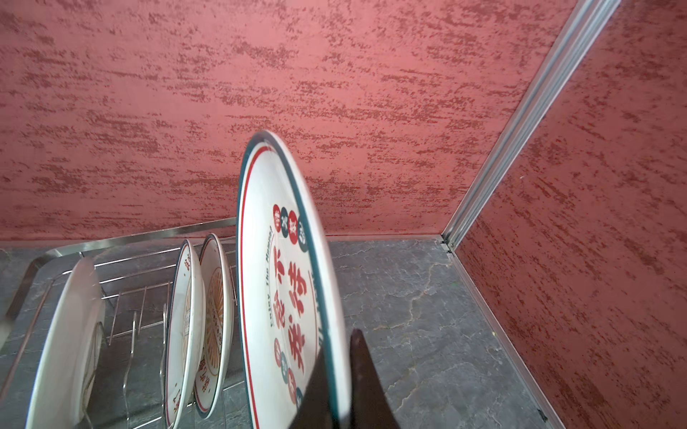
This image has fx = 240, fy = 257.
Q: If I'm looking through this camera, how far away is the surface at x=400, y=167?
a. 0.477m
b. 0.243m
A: a
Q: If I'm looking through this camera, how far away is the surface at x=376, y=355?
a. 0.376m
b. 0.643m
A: a
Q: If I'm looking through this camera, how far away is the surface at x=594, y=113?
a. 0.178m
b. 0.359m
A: b
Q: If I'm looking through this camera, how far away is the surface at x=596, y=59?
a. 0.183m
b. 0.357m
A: b
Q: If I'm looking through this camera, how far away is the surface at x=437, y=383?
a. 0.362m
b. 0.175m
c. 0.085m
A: a
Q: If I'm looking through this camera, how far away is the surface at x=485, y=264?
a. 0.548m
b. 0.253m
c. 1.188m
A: a
